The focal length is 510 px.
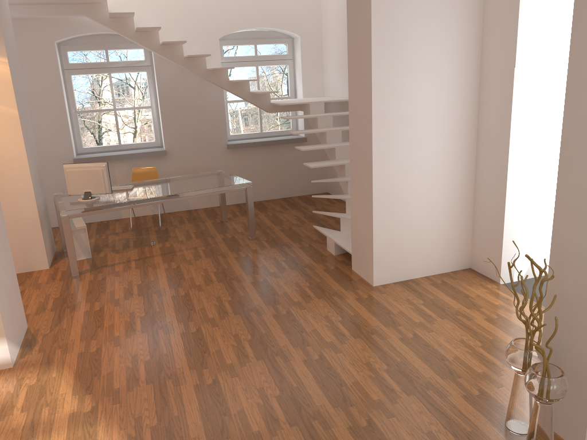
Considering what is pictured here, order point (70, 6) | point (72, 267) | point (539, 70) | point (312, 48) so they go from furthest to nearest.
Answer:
point (312, 48)
point (70, 6)
point (72, 267)
point (539, 70)

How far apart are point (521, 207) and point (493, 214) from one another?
0.81 feet

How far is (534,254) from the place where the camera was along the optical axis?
493cm

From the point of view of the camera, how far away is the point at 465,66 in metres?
4.69

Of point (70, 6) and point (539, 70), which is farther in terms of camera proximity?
point (70, 6)

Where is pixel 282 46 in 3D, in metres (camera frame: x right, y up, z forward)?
(-0.22, 3.46, 10.11)

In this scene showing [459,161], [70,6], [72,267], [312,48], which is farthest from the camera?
[312,48]

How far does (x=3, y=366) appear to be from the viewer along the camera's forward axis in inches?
152

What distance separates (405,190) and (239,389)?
7.99 feet

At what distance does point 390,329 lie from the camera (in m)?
4.14

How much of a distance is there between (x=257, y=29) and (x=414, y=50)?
432cm

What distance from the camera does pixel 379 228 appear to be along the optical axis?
4828mm

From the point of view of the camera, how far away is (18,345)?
4.11 meters

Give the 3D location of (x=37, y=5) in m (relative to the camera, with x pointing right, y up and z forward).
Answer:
(-3.17, 2.66, 6.29)

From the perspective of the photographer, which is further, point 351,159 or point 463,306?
point 351,159

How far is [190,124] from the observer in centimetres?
789

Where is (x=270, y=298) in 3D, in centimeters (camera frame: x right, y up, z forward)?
(-22, -75, 482)

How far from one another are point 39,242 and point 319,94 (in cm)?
483

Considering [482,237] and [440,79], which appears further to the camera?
[482,237]

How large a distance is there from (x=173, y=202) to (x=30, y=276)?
2770mm

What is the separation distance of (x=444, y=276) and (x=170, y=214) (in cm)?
454

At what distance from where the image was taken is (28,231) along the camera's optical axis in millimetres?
5744

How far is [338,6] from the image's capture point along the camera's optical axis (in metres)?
7.47
